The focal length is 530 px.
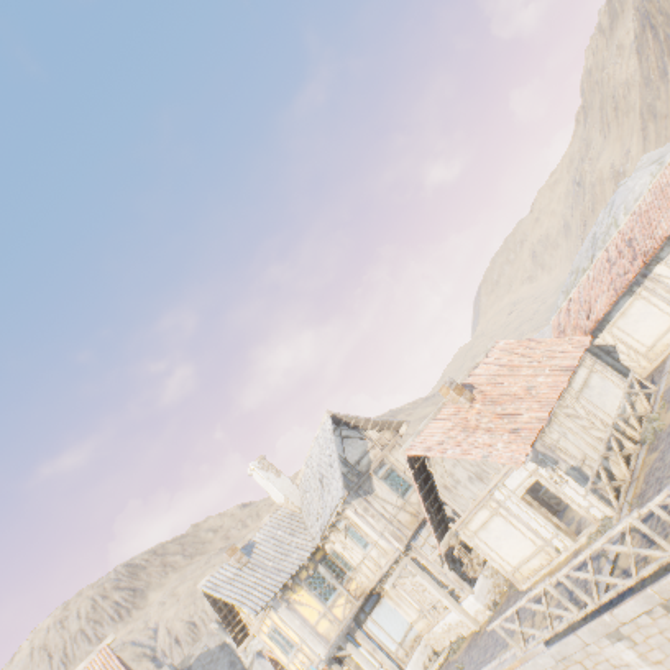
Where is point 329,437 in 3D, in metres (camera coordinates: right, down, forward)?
(-0.08, 4.33, 23.76)

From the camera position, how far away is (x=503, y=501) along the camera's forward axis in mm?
17401

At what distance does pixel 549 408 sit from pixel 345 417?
33.0ft

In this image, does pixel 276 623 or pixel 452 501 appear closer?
pixel 452 501

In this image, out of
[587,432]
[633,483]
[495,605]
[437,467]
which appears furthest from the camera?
[495,605]

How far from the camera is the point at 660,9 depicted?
52.8 m

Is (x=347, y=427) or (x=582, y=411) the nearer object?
(x=582, y=411)

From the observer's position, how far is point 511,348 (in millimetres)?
21497

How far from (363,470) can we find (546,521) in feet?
29.0

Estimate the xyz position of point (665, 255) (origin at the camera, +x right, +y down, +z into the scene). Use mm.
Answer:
(12818, -3069, 18698)

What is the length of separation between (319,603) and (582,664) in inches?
521

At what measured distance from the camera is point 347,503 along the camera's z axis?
74.3 feet

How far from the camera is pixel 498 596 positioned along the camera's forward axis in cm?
2115

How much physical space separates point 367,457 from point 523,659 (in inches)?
420

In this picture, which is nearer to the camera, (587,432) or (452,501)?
(587,432)

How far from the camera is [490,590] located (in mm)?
21244

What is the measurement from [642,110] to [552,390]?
240ft

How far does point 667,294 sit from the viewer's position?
19.4m

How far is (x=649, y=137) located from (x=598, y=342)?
61618 mm

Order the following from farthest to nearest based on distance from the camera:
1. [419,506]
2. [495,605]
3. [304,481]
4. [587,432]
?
[304,481] > [419,506] > [495,605] > [587,432]

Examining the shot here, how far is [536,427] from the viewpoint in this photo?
16.1m

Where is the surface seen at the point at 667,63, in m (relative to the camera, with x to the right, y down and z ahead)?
(39.56, -32.26, 54.98)

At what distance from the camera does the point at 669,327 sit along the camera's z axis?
65.4 feet
